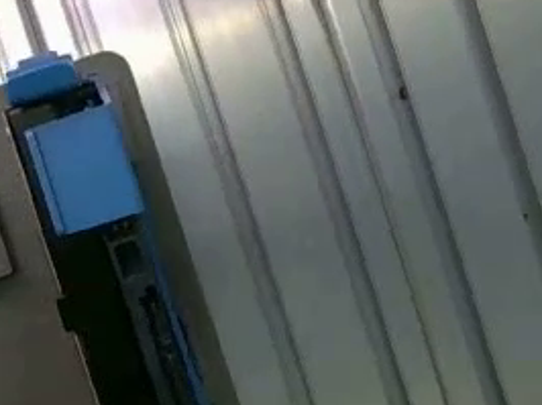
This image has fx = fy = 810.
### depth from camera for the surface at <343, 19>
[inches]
Maybe 14.1 in.

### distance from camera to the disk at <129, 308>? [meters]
Maybe 0.189 m.

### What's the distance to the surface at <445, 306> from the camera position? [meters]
Close to 0.371 m.

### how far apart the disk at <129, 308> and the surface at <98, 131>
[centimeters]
It's about 4.2 cm.

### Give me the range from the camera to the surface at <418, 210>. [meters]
0.367 m or so.

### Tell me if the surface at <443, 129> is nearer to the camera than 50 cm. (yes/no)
Yes

